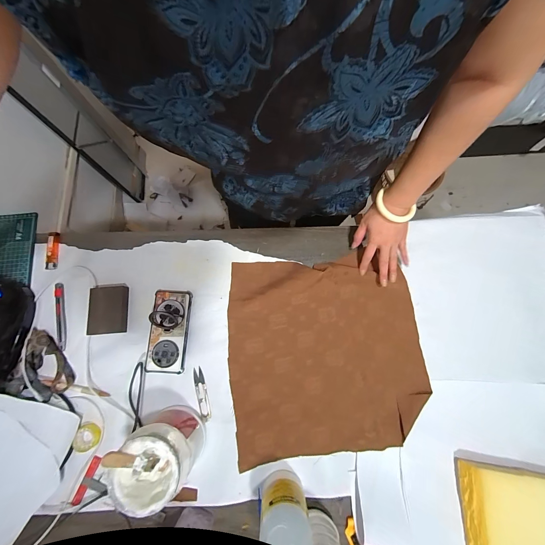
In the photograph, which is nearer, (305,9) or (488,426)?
(305,9)

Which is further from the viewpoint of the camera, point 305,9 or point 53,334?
point 53,334

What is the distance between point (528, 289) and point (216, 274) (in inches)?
29.19

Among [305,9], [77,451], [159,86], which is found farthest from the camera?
[77,451]

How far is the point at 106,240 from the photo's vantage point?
1329 mm

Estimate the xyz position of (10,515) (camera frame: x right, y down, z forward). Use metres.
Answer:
(-0.588, 0.546, 0.587)

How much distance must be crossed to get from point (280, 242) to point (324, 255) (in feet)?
0.354

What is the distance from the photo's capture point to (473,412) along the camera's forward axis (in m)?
0.639

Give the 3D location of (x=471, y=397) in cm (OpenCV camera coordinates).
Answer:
(50.1, 31.6, 65.8)

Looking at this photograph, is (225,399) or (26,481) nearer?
(225,399)

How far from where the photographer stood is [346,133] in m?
0.222

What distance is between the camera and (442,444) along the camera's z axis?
648mm

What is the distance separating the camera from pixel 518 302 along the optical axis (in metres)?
0.628

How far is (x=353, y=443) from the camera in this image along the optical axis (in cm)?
52.4

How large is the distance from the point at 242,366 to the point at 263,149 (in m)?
0.451

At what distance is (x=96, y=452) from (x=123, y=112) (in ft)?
2.051

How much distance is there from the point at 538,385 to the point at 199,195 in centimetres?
157.0

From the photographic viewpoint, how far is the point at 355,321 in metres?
0.581

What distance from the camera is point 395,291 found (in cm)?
58.8

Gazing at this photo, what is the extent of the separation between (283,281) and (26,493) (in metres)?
0.775

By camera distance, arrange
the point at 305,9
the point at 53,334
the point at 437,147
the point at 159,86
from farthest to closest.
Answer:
the point at 53,334, the point at 437,147, the point at 159,86, the point at 305,9

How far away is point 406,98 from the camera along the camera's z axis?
195 mm

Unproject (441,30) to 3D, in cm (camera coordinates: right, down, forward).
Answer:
(10.2, -14.7, 15.9)
